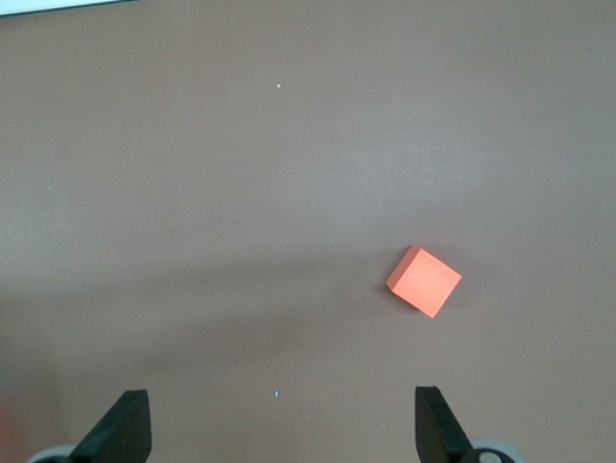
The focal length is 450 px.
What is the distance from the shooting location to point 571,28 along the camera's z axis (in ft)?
1.85

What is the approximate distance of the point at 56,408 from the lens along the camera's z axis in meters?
0.62

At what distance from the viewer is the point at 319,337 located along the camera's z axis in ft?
1.96

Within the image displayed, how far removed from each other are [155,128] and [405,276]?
1.230 feet

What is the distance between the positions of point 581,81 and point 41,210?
0.73 metres

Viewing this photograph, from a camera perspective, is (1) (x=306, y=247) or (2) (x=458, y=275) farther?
(1) (x=306, y=247)

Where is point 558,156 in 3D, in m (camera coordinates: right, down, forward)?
(0.322, -0.096, 0.572)

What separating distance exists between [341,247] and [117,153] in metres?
0.32

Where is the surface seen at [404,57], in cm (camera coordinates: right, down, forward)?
(12.4, -22.3, 57.7)

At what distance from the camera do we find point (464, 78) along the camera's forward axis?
0.57 meters

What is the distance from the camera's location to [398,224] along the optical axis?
0.59 metres

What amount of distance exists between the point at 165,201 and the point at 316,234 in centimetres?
20.4

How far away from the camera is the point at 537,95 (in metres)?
0.57

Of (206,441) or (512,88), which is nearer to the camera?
(512,88)

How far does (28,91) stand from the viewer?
60.3cm

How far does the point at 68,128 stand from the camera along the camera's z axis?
0.60 m

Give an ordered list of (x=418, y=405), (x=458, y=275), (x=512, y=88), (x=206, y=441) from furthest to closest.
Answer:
(x=206, y=441) → (x=512, y=88) → (x=458, y=275) → (x=418, y=405)

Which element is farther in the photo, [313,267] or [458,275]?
[313,267]

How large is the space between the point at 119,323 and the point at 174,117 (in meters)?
0.29

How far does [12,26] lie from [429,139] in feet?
1.88

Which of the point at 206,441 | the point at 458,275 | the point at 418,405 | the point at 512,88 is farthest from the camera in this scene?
the point at 206,441

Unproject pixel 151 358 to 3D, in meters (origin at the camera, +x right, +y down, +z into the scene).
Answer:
(-0.211, 0.172, 0.609)

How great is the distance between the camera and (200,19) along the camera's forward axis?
58.8 cm
